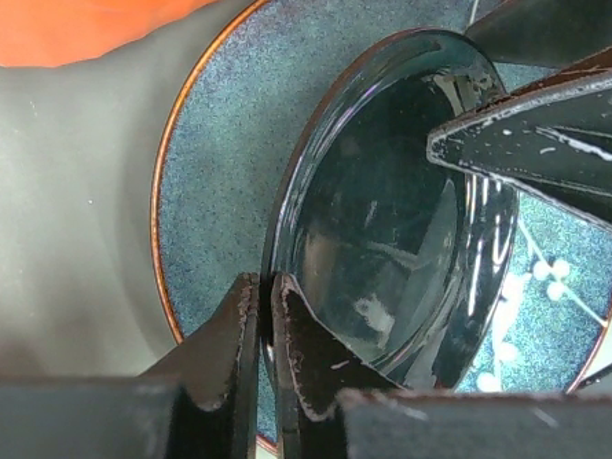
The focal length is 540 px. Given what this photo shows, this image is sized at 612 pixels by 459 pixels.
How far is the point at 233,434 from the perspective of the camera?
0.150 ft

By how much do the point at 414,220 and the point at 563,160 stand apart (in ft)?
0.190

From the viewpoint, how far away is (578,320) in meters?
0.251

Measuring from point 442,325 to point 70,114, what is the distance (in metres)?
0.168

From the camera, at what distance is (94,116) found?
201mm

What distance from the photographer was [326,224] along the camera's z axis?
17.3 centimetres

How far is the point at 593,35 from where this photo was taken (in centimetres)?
19.4

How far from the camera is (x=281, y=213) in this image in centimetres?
14.5

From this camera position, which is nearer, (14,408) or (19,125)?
(14,408)

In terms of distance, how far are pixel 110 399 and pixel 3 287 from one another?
7.38 inches

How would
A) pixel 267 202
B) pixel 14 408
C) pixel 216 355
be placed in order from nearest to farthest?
pixel 14 408 → pixel 216 355 → pixel 267 202

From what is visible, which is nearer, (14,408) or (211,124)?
(14,408)

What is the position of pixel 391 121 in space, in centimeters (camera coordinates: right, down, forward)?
(2.8, -3.6, 18.1)

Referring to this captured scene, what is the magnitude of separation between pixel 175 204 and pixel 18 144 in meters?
0.065

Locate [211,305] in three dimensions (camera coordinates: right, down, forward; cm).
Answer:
(-3.5, 2.8, 19.7)

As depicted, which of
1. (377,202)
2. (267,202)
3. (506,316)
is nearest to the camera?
(377,202)

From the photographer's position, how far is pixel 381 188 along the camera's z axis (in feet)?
0.616

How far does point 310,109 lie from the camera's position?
8.67 inches

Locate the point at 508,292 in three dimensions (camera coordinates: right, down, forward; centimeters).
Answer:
(9.1, 2.8, 25.2)

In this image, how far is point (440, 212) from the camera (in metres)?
0.214

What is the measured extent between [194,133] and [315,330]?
0.368ft

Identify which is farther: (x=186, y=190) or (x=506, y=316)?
(x=506, y=316)

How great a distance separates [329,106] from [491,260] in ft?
0.399
